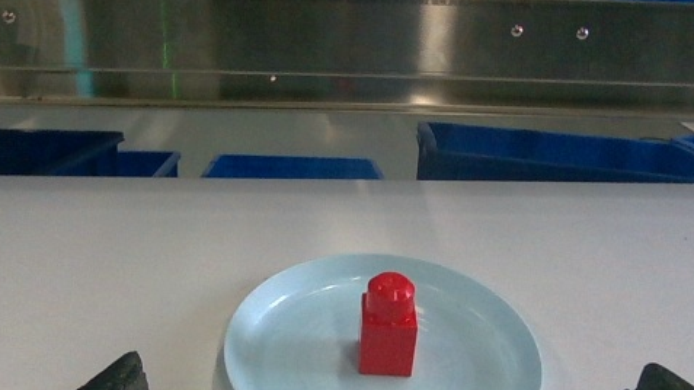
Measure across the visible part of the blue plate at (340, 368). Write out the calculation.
Actual span ~ 17.8 cm
Endpoints: (224, 368), (541, 368)
Apparent span = 541 - 224 = 317 px
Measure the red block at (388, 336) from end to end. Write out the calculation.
Actual span ~ 6.0 cm
Endpoints: (387, 374), (392, 272)
Apparent span = sqrt((392 - 387)**2 + (374 - 272)**2) = 102 px
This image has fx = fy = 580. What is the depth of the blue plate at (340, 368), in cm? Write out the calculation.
Distance from the camera = focal length * actual span / apparent span = 580 * 17.8 / 317 = 32.6 cm
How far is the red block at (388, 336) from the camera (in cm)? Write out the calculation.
Distance from the camera = focal length * actual span / apparent span = 580 * 6.0 / 102 = 34.1 cm
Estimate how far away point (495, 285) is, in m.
0.433
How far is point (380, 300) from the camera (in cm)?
31.8
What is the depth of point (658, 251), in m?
0.488
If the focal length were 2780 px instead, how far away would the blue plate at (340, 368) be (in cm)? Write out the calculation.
Distance from the camera = focal length * actual span / apparent span = 2780 * 17.8 / 317 = 156.1 cm
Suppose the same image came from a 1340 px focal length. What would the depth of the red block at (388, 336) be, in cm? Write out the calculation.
Distance from the camera = focal length * actual span / apparent span = 1340 * 6.0 / 102 = 78.8 cm
